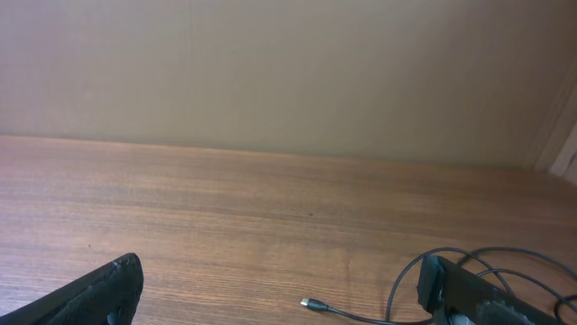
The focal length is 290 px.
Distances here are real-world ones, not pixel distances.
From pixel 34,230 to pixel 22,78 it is 42.1 cm.
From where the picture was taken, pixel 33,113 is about 64.5 cm away.
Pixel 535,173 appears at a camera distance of 60.1 cm.
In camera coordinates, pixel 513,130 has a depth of 59.4 cm.
